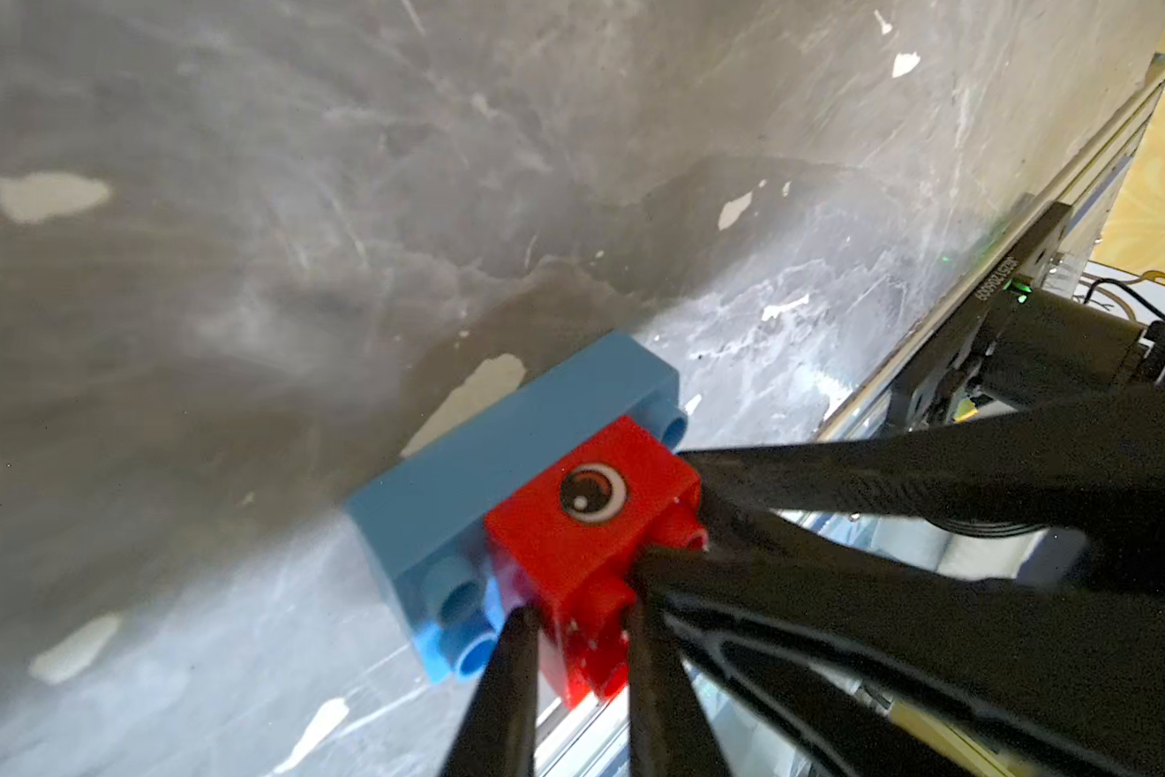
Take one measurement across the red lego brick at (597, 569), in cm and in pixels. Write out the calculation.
Real size ≈ 3.4 cm
Edge pixels: (539, 611), (700, 497)
Size in the image = √((700 − 539)² + (611 − 497)²) = 197 px
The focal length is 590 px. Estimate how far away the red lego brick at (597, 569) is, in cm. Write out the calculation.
Depth = focal length × real size / size in the image = 590 × 3.4 / 197 = 10.2 cm
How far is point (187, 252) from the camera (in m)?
0.070
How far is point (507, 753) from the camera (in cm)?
6.5
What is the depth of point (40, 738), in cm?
8.1
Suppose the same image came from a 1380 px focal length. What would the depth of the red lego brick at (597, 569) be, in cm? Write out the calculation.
Depth = focal length × real size / size in the image = 1380 × 3.4 / 197 = 23.8 cm
